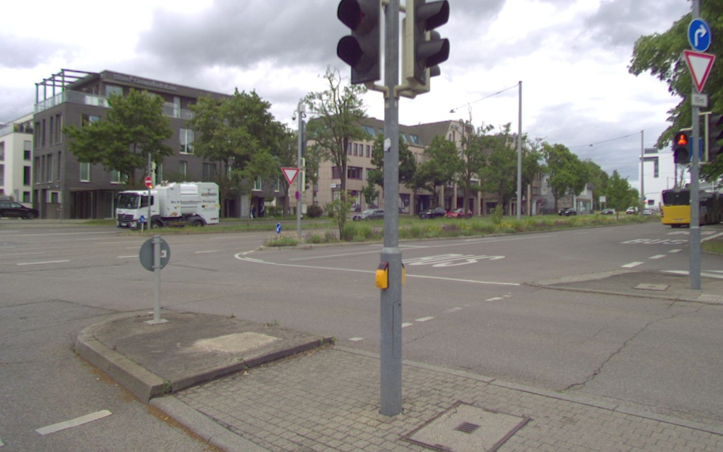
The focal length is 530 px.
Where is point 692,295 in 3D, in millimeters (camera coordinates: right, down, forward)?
(5169, 1054, 8336)

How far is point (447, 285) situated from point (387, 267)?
129 inches

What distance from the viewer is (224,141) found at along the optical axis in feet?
148

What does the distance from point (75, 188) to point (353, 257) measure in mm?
51697

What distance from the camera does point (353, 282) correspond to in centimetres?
996

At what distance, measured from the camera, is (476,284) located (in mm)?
9278

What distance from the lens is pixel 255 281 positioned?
10.3 meters

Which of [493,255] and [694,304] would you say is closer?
[694,304]

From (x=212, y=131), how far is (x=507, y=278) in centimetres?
4279

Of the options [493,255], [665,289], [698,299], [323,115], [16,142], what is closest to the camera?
[698,299]

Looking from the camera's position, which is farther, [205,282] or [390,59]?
[205,282]

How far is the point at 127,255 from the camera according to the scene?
16.4 m

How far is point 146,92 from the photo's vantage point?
40.3 meters

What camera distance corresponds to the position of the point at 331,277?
10.4 m

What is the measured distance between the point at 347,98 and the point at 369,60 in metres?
37.1

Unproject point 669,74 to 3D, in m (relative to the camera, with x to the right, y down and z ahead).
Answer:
(10.57, -5.06, 18.08)

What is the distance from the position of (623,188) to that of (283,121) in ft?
125

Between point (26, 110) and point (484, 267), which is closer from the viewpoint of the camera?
point (484, 267)

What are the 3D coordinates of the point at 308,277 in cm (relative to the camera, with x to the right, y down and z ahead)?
(-105, 100, 1063)

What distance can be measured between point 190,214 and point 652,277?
97.8ft

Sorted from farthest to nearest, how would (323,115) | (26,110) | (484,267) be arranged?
(26,110), (323,115), (484,267)

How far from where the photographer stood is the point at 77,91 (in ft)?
161

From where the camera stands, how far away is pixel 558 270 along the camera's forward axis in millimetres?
11104
